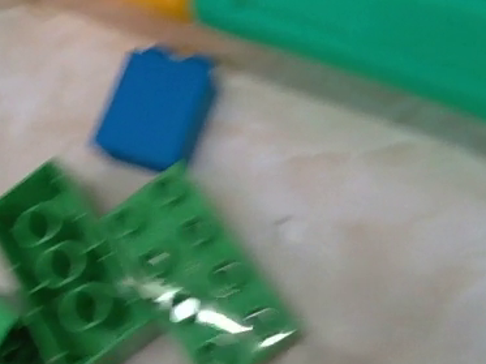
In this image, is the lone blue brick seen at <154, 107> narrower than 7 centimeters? Yes
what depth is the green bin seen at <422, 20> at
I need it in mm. 132 millimeters
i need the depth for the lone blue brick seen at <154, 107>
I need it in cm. 17.2 centimeters
